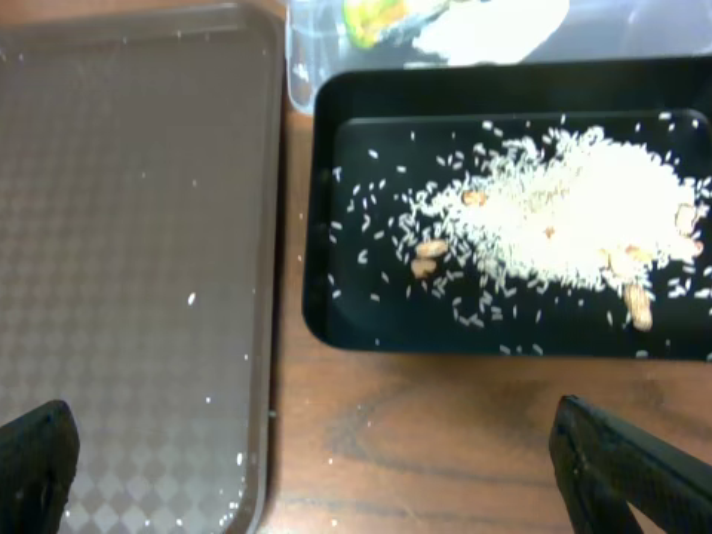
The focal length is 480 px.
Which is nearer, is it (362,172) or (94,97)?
(362,172)

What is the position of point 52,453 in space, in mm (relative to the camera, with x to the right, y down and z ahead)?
(-56, 34, 83)

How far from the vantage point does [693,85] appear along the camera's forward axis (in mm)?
322

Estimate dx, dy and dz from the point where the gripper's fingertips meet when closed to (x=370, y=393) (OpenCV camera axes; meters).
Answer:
(0.018, 0.041, 0.193)

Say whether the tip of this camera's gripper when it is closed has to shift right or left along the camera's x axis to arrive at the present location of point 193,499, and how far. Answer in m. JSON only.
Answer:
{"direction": "left", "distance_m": 0.082}

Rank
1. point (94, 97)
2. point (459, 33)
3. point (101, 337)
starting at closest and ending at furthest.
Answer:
point (101, 337) → point (459, 33) → point (94, 97)

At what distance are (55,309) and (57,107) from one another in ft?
0.574

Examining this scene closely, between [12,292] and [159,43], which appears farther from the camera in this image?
[159,43]

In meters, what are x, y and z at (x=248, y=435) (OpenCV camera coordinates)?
(-0.063, 0.099, 0.278)

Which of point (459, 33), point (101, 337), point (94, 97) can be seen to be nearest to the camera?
point (101, 337)

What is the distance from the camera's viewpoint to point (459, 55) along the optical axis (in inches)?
13.14

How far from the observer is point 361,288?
0.308m

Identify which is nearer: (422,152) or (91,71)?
(422,152)

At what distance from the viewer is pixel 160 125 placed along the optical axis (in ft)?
1.172

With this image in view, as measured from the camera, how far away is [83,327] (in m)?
0.303

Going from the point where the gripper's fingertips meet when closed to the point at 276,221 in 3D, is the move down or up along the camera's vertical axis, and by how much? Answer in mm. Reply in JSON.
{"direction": "up", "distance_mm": 66}

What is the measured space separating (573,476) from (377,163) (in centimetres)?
27.0

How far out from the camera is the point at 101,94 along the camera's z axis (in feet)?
1.214

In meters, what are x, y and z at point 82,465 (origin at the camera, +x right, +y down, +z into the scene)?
(-0.165, 0.120, 0.273)

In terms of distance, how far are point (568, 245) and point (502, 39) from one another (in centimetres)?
14.6

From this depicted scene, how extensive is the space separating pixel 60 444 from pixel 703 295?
1.100 feet

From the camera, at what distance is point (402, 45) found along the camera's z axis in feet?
1.090

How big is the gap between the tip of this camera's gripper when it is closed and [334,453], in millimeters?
196

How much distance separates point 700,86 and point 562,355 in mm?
193

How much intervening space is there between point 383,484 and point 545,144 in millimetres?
241

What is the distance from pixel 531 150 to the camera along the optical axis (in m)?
0.336

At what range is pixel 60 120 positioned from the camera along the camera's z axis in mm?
363
